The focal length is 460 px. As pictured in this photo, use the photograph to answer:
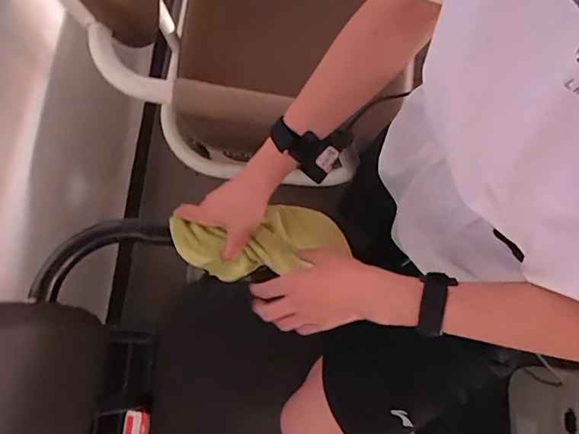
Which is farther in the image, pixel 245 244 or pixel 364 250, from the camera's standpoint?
pixel 364 250

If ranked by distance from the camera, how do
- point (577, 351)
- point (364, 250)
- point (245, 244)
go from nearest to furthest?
point (577, 351) → point (245, 244) → point (364, 250)

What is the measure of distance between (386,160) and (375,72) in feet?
0.548

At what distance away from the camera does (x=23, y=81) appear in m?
0.949

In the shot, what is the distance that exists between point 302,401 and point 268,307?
23.2 cm

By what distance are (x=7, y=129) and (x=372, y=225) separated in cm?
76.5

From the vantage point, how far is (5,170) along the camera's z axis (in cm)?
92.8

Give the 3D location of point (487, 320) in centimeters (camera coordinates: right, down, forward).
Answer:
(18.8, 9.8, 43.5)

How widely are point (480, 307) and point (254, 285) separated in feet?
0.835

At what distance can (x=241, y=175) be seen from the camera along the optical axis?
56.2 cm

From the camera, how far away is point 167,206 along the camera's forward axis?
142.2 cm

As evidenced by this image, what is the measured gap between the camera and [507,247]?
1.533 feet

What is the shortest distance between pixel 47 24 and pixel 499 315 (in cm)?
99.1

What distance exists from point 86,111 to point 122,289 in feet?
1.786

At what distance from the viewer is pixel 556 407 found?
3.009 feet

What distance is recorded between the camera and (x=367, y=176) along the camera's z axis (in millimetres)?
829

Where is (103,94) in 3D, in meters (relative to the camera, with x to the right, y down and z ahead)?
(-0.479, -0.315, 1.182)

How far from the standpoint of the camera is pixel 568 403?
34.99 inches

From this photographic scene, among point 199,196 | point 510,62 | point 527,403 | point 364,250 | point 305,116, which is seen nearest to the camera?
point 510,62

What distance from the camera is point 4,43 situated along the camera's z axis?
89.7cm

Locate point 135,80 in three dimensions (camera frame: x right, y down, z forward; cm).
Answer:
(-22.8, -20.2, 67.9)

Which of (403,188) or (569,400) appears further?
(569,400)

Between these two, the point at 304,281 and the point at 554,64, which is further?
the point at 304,281
